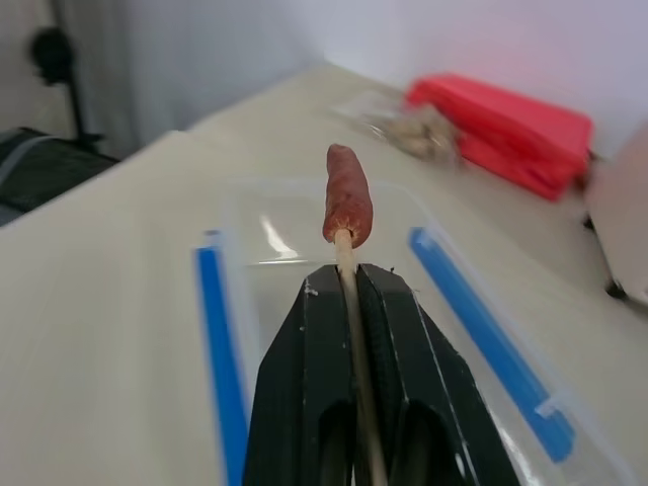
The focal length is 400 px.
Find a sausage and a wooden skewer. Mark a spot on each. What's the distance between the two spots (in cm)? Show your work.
Sausage: at (349, 210), depth ≈ 12.0 cm
Wooden skewer: at (368, 419), depth ≈ 6.6 cm
Offset across the image ≈ 4.0 cm
Depth offset = 12.0 - 6.6 = 5.4 cm
Straight-line distance = √(offset across the image² + depth offset²) = √(4.0² + 5.4²) = 6.7 cm
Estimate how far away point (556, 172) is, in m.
0.475
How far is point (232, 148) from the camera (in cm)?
39.5
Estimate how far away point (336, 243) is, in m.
0.112
